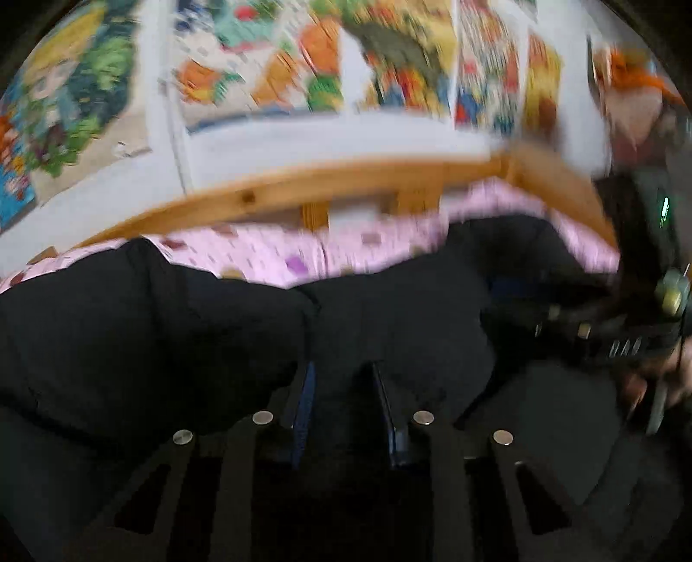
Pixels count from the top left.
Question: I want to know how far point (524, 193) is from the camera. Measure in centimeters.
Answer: 52.6

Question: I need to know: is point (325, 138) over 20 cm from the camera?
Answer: Yes

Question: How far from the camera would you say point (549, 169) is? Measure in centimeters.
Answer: 44.8

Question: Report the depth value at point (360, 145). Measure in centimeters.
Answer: 43.4

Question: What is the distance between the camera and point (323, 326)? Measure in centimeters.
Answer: 13.5

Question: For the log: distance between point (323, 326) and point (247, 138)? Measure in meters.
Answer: 0.370

